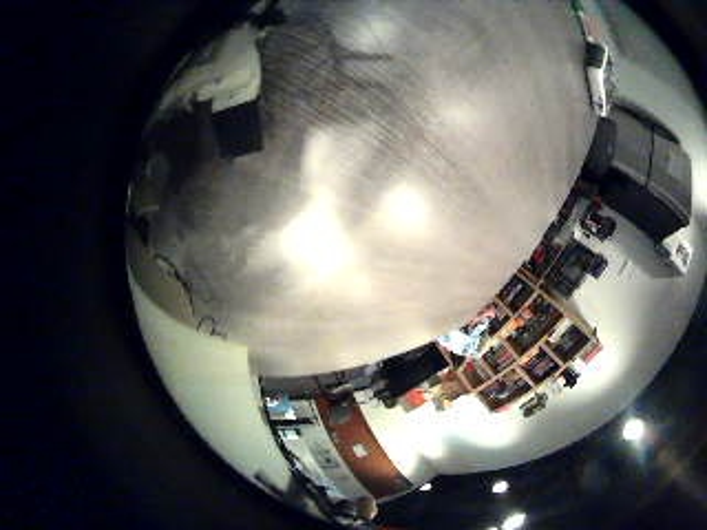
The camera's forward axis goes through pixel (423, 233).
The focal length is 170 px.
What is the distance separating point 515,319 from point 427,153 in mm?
1959

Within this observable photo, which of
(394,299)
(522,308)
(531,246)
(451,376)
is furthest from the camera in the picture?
(451,376)

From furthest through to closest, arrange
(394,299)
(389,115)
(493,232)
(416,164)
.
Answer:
(493,232), (394,299), (416,164), (389,115)

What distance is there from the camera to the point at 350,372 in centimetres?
159.5

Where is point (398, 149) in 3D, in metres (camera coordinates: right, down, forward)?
(-0.015, -0.050, 0.092)

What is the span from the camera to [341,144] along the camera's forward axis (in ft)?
0.24

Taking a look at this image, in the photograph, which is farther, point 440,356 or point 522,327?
point 440,356

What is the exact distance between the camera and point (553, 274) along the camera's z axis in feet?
4.81

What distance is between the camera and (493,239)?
0.22 m

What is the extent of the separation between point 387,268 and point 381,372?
292.0 cm

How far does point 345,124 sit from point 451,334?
135.9cm

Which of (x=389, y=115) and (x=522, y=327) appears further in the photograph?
(x=522, y=327)

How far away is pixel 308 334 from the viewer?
5.20 inches

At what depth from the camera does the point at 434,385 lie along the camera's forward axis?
1727 millimetres

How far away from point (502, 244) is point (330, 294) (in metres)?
0.24

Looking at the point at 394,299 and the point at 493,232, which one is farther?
the point at 493,232

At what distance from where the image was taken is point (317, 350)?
0.502 feet

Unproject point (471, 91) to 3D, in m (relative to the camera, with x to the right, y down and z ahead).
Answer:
(0.034, -0.100, 0.091)

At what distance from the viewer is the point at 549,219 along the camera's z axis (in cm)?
34.8

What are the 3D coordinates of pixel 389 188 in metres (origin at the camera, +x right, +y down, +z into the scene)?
(-0.022, -0.029, 0.103)

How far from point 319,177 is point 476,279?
26.1 cm

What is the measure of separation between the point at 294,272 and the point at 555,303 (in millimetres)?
1899

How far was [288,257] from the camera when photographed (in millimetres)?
88
